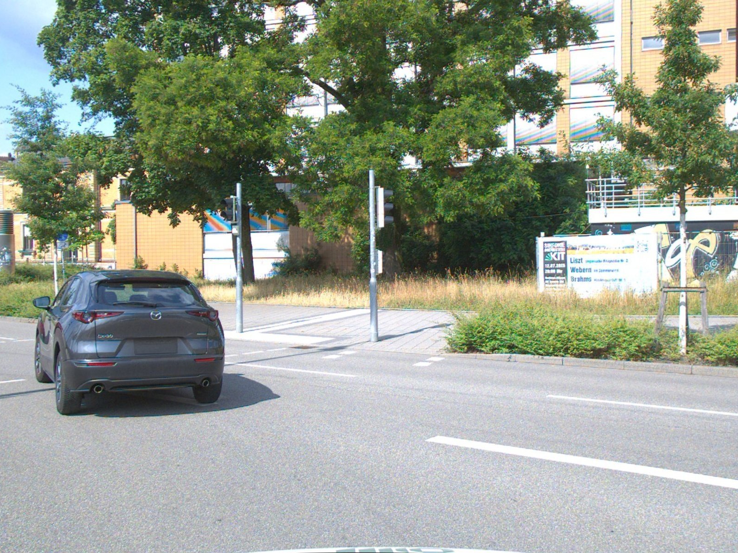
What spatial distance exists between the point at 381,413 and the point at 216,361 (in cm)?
186

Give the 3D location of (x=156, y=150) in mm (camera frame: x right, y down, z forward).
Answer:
(-6669, -3750, 23173)

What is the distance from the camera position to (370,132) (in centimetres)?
2428

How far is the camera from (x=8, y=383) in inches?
408

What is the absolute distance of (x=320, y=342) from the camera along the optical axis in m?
16.1

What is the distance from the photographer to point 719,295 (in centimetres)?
1912

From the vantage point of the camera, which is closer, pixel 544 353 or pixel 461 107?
pixel 544 353

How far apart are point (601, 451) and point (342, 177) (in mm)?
18617

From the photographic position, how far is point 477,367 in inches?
472

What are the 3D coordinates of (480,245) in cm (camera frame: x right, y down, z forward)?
(465, -124, 3102)

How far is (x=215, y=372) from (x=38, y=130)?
18627mm

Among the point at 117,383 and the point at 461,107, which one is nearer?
the point at 117,383

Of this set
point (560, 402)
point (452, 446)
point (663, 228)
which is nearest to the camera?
point (452, 446)

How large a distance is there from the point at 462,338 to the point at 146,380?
7567mm

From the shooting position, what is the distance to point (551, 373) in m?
11.3

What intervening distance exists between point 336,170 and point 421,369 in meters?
13.3

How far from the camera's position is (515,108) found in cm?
2976

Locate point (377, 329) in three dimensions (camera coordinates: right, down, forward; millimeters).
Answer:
(195, 1196, 17618)

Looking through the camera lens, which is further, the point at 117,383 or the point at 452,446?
the point at 117,383

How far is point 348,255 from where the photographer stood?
133ft

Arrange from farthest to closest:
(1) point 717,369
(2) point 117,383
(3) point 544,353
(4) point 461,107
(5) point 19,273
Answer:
1. (5) point 19,273
2. (4) point 461,107
3. (3) point 544,353
4. (1) point 717,369
5. (2) point 117,383

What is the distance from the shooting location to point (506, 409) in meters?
8.43

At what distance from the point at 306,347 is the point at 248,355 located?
1.79 meters
